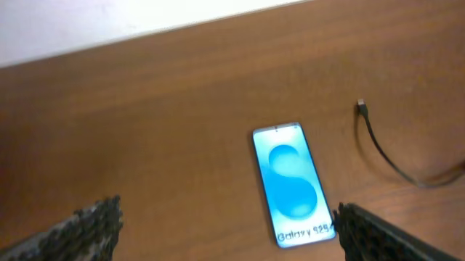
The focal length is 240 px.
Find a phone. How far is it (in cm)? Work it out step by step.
Position in the image: (298, 205)
Edges: (279, 125), (307, 243)
Apparent span = √((307 − 279)² + (243 − 125)²) = 121 px
Real span ≈ 16.4 cm
Distance from the camera = focal length × real span / apparent span = 240 × 16.4 / 121 = 32.5 cm
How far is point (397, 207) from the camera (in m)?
0.303
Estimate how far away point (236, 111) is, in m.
0.382
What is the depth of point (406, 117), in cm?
35.7
